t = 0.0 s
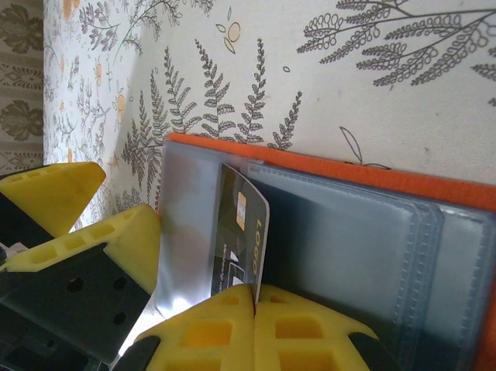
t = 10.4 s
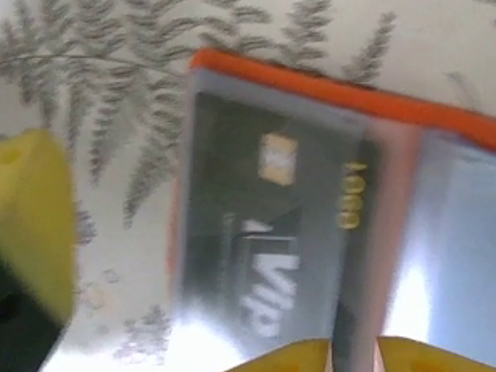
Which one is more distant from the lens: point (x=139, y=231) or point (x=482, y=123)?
point (x=139, y=231)

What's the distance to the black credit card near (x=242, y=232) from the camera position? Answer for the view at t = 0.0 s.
around 104 mm

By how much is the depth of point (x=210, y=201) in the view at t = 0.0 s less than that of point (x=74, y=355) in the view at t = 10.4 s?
115 mm

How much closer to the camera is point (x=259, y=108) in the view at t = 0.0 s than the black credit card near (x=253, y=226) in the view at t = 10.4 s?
50 mm

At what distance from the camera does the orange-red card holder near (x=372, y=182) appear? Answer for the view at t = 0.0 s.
around 76 mm

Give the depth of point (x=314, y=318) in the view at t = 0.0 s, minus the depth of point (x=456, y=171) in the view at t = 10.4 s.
-53 mm

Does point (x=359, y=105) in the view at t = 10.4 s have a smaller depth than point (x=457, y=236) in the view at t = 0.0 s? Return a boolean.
false

